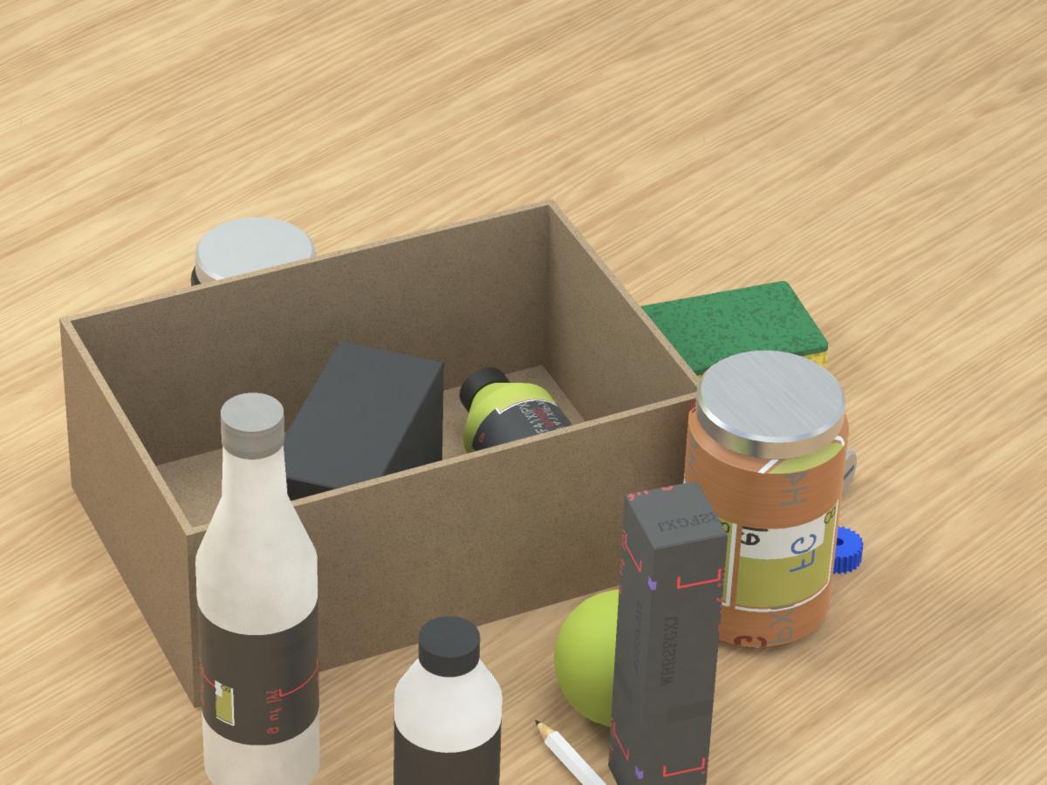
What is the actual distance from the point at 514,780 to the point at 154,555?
8.84 inches

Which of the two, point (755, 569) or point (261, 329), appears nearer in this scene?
point (755, 569)

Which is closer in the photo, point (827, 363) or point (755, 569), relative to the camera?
point (755, 569)

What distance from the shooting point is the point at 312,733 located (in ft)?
5.534

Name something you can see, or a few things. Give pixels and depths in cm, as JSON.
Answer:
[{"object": "bottle", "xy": [257, 612], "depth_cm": 161.3}, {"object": "box", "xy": [667, 637], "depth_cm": 161.3}]

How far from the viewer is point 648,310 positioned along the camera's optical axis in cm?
197.6

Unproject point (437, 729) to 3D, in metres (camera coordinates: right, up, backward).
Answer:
(-0.042, -0.164, -1.607)

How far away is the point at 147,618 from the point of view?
1.794m

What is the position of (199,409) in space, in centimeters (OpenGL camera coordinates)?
(-18.5, -1.0, -188.9)

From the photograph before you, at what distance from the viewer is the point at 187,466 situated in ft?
6.234

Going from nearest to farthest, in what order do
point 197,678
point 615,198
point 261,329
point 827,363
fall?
point 197,678 → point 261,329 → point 827,363 → point 615,198

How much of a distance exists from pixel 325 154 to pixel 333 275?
302mm

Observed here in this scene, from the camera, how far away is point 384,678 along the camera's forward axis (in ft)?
5.801

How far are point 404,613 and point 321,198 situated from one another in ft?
1.416

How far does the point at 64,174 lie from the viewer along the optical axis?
7.009 ft

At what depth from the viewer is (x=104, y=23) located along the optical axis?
228.2 centimetres

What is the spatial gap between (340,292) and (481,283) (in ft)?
0.297

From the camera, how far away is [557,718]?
174.7cm
